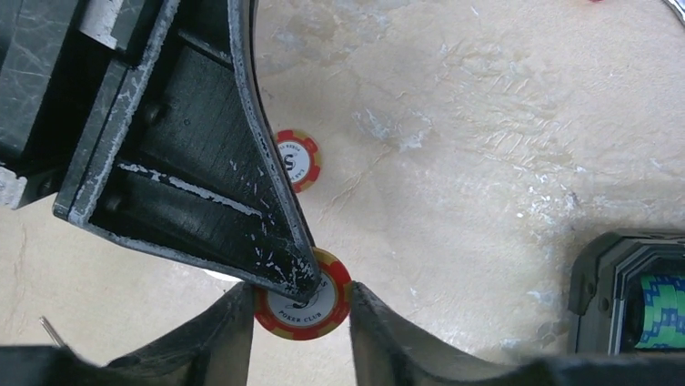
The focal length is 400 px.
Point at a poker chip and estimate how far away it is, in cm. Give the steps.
Location: (295, 320)
Edges: (266, 328), (347, 272)
Size in pixels = √((347 - 266)² + (328 - 272)²) = 98 px
Real size ≈ 3.8 cm
Depth = focal length · real size / size in pixels = 400 · 3.8 / 98 = 15.5 cm
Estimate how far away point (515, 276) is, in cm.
24.1
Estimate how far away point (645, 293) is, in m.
0.191
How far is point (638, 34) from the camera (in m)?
0.209
